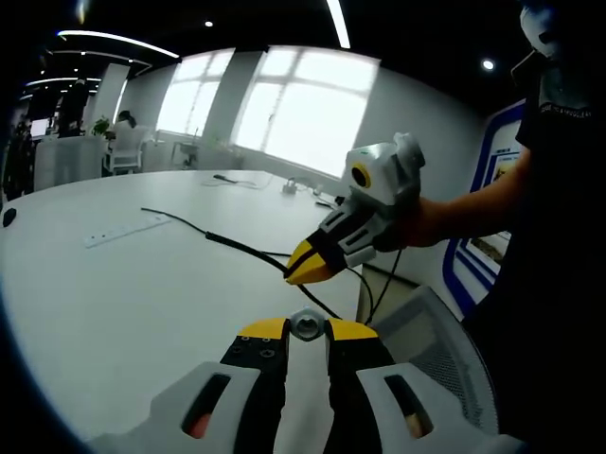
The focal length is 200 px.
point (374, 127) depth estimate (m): 2.05
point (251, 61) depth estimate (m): 2.30
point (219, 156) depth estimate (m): 1.65
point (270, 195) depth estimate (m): 1.21
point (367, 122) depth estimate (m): 2.06
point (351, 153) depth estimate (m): 0.20
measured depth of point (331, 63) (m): 2.00
